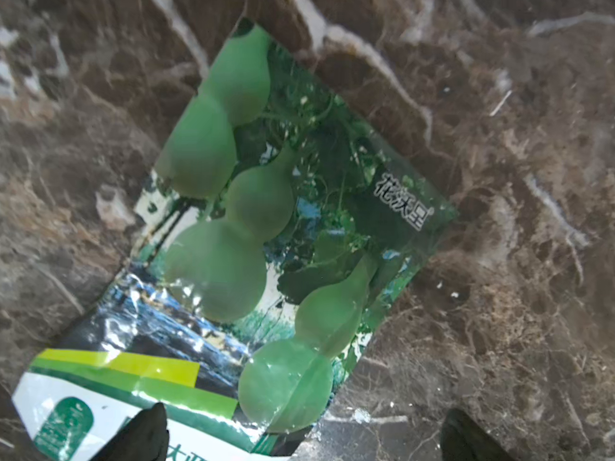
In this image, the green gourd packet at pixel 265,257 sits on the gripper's left.
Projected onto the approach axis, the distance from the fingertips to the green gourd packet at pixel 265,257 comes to 2 in.
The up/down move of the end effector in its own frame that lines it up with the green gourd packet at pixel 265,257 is 1 in up.
